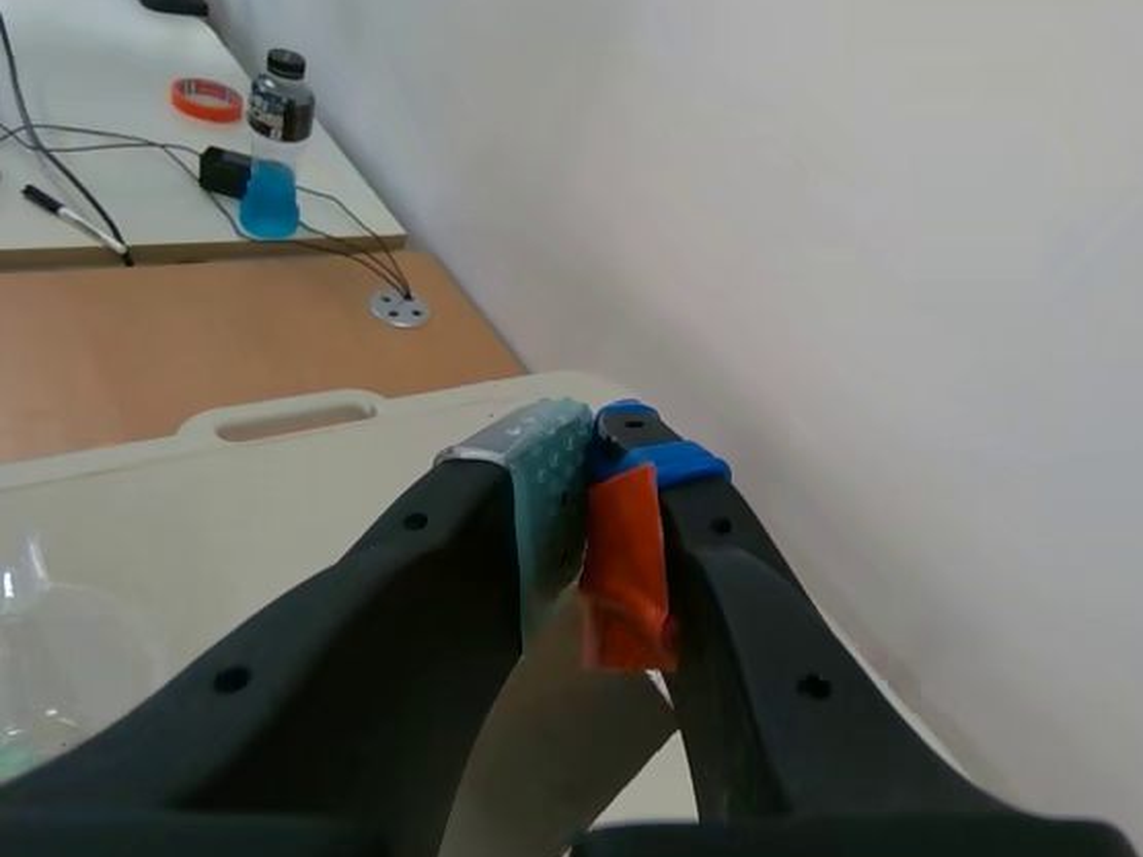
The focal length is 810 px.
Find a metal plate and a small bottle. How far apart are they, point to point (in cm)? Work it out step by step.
Metal plate: at (399, 313), depth ≈ 99.3 cm
Small bottle: at (280, 107), depth ≈ 88.1 cm
Difference in the image plane ≈ 23.5 cm
Depth difference = 99.3 - 88.1 = 11.2 cm
Straight-line distance = √(difference in the image plane² + depth difference²) = √(23.5² + 11.2²) = 26.0 cm
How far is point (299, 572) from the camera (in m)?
0.45
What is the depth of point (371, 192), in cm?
114.5
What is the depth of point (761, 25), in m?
0.68
